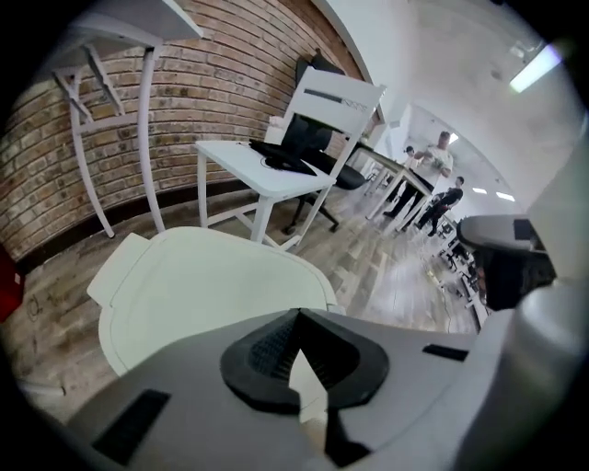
the spot at pixel x=351, y=213 vs the spot at pixel x=341, y=124 nearer: The spot at pixel x=341, y=124.
depth reading for the spot at pixel x=225, y=126: 59.5 cm.
the spot at pixel x=406, y=295 range from camera: 84.5 cm.
